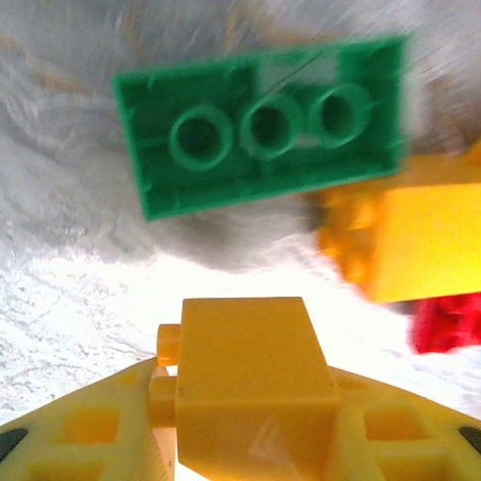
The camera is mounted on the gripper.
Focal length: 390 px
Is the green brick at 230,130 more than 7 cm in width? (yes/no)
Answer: No.
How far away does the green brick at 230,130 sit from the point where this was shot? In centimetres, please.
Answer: 8.9 cm.
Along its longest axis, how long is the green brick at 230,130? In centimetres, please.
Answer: 6.2 cm.
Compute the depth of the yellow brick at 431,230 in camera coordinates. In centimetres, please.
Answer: 9.6 cm.
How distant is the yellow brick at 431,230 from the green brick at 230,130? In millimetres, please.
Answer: 55 mm.
